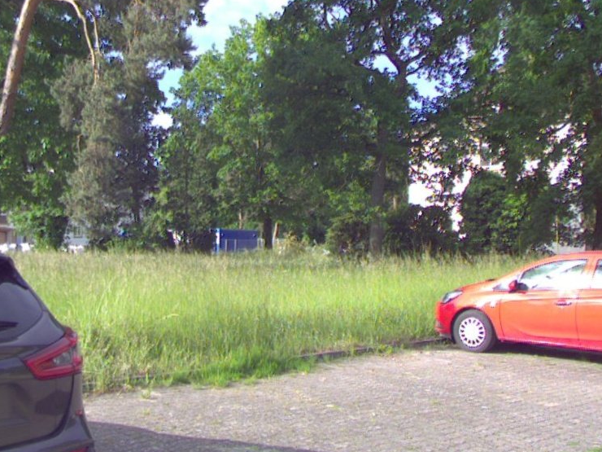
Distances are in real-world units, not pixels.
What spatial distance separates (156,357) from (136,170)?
48.2 meters

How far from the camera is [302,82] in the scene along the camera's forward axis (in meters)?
34.6

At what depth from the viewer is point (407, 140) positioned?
37.0 m

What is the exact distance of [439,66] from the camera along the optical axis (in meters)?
41.9

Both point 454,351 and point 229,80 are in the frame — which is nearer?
point 454,351

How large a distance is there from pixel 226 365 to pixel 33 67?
22392 mm

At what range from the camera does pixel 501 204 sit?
61421mm

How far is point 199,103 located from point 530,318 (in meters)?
47.0

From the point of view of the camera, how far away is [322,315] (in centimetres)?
1199

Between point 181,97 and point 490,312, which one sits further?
point 181,97

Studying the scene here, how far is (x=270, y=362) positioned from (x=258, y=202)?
52.1 m

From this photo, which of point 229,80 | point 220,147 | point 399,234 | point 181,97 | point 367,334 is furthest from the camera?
point 229,80

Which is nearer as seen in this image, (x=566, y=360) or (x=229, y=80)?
(x=566, y=360)

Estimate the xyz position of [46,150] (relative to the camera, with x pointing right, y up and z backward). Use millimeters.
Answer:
(-9856, 2846, -30272)

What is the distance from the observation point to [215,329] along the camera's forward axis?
33.3ft

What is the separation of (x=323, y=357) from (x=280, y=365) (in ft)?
3.37

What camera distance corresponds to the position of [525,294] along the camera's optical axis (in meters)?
11.7

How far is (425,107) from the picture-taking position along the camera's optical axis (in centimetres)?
3480

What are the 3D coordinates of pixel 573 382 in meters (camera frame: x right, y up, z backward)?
(2.98, -1.69, -9.74)

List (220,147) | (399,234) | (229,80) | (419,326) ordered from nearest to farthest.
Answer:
(419,326) → (399,234) → (220,147) → (229,80)

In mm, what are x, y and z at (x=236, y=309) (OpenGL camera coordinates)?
(-872, -1061, -10758)

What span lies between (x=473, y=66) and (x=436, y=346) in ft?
102

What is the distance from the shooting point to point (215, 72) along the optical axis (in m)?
55.7
